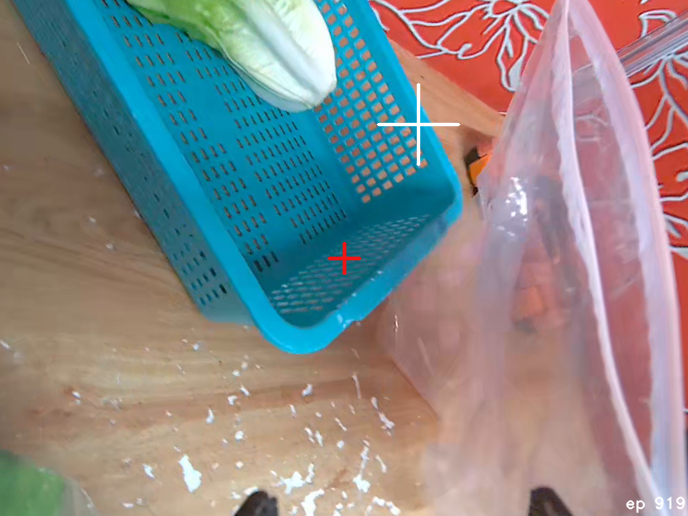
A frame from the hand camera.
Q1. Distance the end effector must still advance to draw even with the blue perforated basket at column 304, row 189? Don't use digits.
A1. thirty-four centimetres

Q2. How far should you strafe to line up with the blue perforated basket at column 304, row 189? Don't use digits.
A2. left nine centimetres

